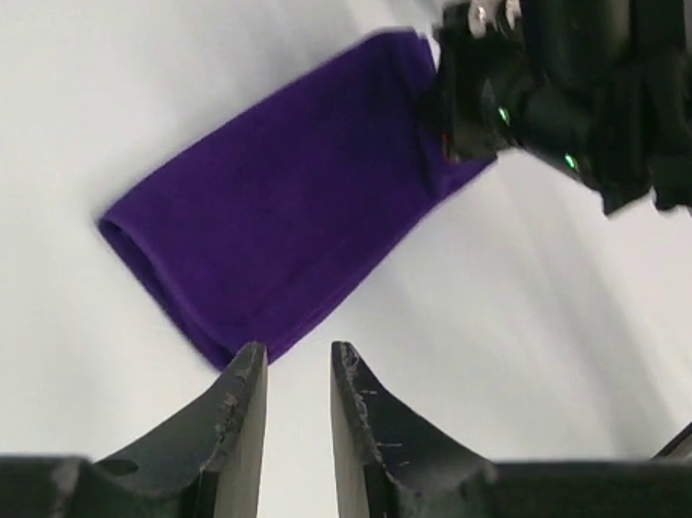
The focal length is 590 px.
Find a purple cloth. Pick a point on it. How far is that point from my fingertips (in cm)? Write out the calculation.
Where the fingertips would meet: pixel (296, 355), depth ≈ 14.9 cm
Purple cloth: pixel (253, 234), depth ≈ 42.9 cm
Forward = object depth - fingertip depth = 42.9 - 14.9 = 28.0 cm
Right of the fingertips ≈ -3.4 cm
Down from the fingertips ≈ -5.5 cm
Straight-line distance = √(forward² + right² + down²) = √(28.0² + (-3.4)² + (-5.5)²) = 28.7 cm
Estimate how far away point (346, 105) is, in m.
0.488
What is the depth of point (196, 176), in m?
0.421
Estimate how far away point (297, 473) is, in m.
0.402
